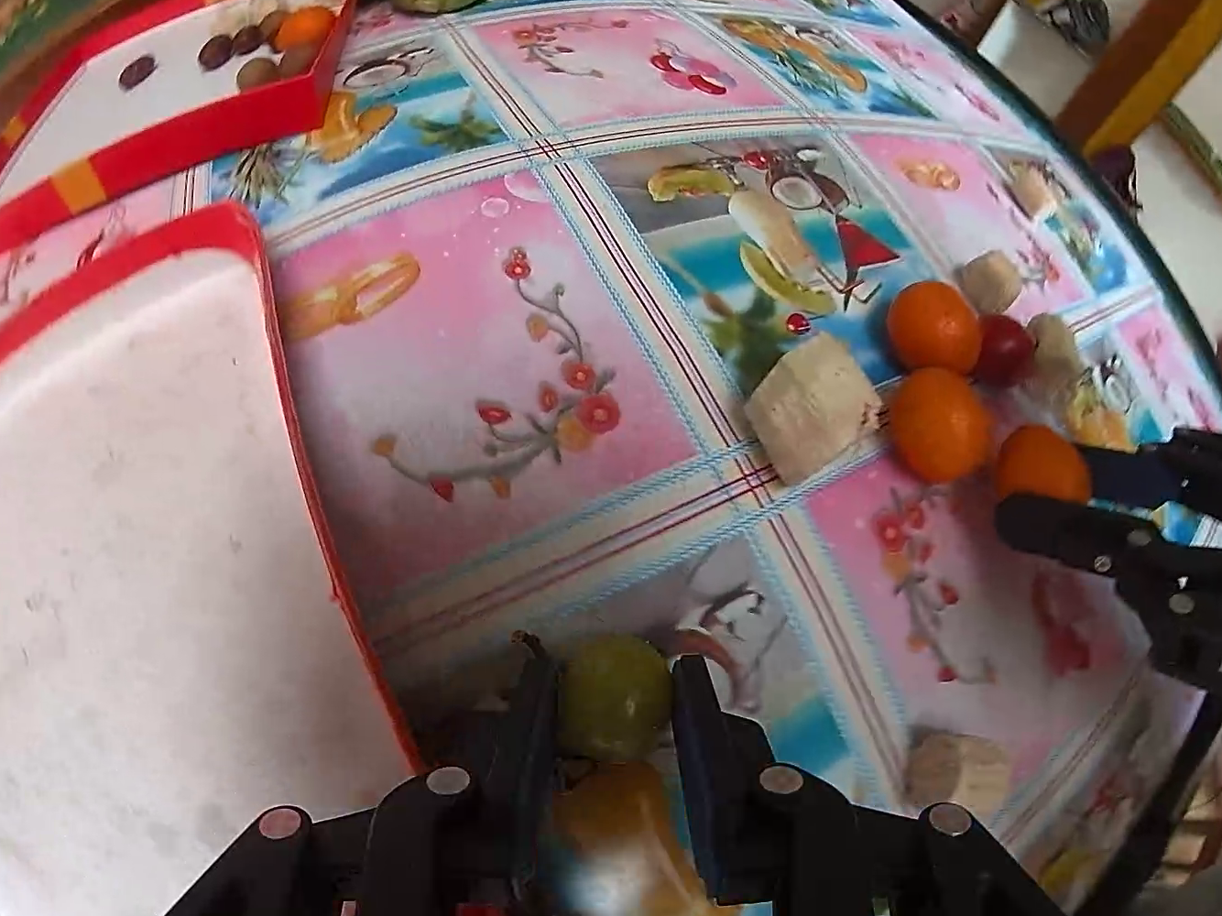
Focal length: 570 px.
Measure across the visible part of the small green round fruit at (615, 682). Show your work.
Physical size ~ 2.8 cm
Edges: (612, 763), (618, 633)
Size in the image = sqrt((618 - 612)**2 + (763 - 633)**2) = 130 px
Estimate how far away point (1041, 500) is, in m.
0.13
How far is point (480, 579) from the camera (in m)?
0.14
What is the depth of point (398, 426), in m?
0.15
